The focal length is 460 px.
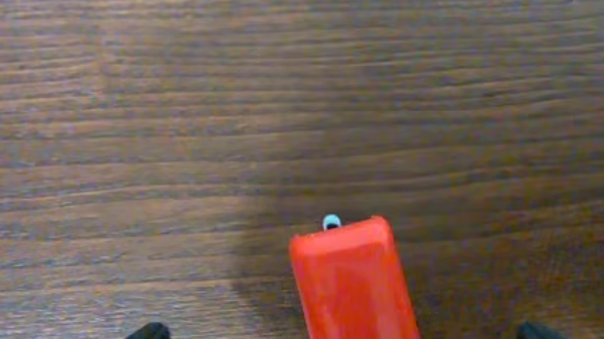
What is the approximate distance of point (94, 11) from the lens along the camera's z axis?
0.439ft

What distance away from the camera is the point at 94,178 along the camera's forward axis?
0.128m

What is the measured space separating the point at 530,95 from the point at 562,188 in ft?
0.094

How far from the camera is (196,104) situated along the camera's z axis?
5.12 inches

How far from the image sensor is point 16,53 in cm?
13.3

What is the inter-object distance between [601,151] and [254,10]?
0.360ft

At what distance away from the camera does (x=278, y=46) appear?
13.2 cm

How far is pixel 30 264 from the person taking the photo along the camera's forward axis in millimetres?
126

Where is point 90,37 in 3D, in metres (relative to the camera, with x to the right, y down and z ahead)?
(-0.058, -0.036, 0.133)

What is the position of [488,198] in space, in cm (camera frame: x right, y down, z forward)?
(5.3, 0.8, 12.5)

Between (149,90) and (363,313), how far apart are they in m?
0.084

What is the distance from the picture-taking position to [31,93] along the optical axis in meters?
0.131

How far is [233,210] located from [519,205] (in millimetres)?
81

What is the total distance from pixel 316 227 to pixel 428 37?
64mm

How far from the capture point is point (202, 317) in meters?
0.123

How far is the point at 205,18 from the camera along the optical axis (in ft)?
0.437

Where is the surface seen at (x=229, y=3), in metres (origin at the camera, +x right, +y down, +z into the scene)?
(-0.020, -0.047, 0.134)

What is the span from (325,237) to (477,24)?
82 millimetres
